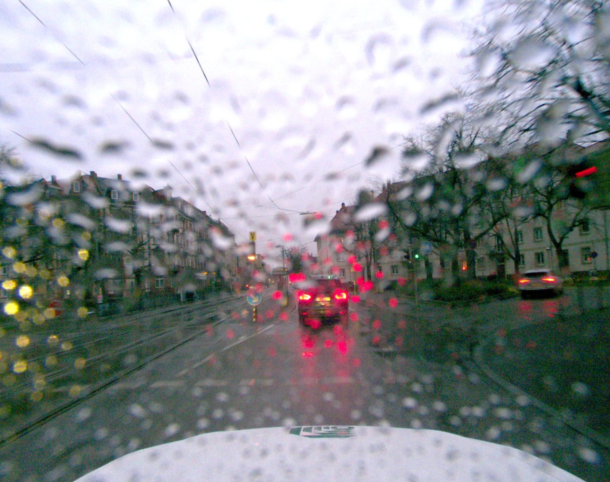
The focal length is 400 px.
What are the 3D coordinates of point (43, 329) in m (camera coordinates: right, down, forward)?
(-10.15, 3.42, 15.55)

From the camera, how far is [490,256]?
54252 mm

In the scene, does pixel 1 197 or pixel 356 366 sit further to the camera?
pixel 1 197

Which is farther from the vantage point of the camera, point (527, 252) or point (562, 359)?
point (527, 252)

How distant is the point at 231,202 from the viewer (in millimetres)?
17292

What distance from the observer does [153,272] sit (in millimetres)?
67372

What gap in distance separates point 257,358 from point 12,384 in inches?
484

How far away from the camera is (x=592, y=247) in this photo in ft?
131

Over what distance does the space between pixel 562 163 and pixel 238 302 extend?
13230mm

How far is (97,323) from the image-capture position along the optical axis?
1639 centimetres

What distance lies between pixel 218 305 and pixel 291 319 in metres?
2.98

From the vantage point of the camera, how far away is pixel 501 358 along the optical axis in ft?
22.5

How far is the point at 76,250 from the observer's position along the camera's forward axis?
54.9ft

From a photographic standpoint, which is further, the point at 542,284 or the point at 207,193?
the point at 542,284

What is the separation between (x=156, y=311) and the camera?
79.5ft

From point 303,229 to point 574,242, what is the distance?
38.6m

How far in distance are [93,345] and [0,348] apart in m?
3.01

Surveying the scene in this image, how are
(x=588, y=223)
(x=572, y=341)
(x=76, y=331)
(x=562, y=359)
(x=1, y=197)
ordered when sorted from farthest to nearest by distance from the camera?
(x=588, y=223) → (x=1, y=197) → (x=76, y=331) → (x=572, y=341) → (x=562, y=359)

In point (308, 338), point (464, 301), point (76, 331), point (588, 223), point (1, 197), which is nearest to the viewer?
point (308, 338)

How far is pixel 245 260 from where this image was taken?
646 inches

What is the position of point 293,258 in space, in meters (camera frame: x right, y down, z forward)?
(-0.47, 0.75, 16.59)

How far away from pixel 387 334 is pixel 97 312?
12.3 m

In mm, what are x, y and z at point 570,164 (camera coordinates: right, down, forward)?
(2926, -825, 4384)
